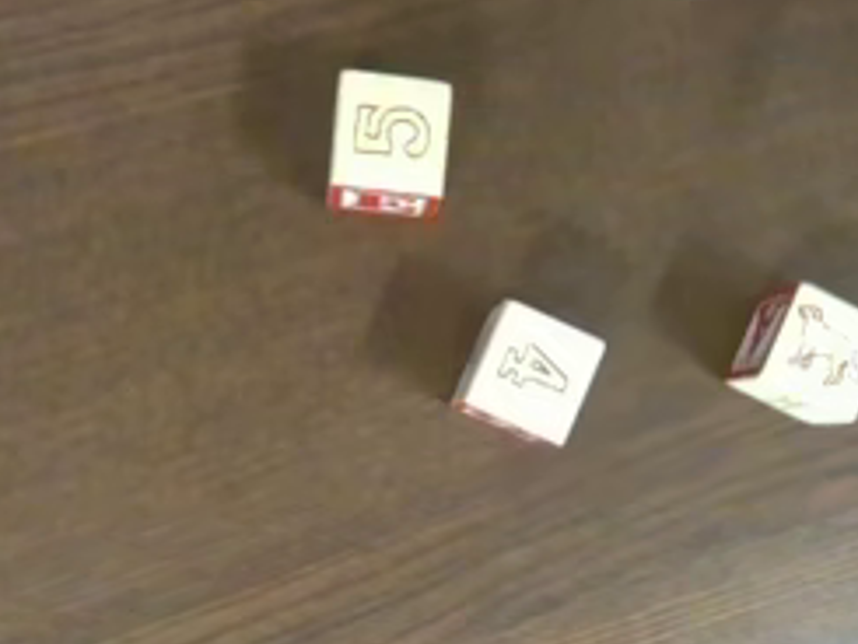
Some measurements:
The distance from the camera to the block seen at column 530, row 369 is 303 mm.
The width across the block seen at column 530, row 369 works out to 32 mm.
